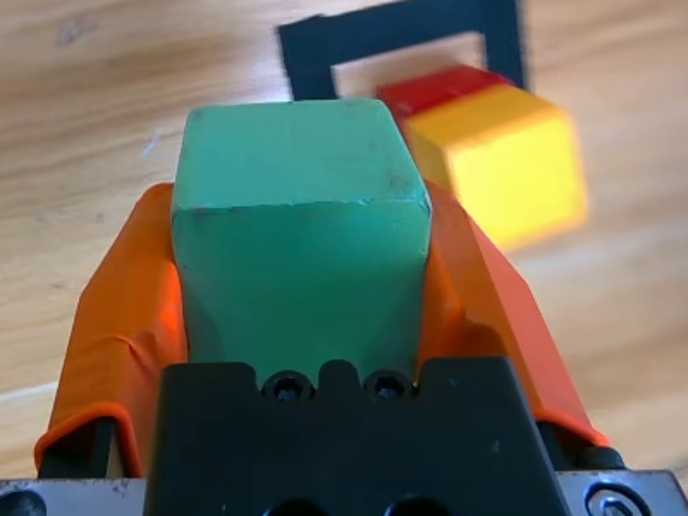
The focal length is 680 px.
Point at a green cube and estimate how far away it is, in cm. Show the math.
Position in the image: (300, 239)
Opposite edges: (174, 244), (430, 238)
Apparent span = sqrt((430 - 174)^2 + (244 - 238)^2) = 256 px
Actual span: about 4.1 cm
Distance from the camera = focal length * actual span / apparent span = 680 * 4.1 / 256 = 10.9 cm
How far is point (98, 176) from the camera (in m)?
0.28
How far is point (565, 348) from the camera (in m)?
0.33
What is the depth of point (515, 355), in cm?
8.8
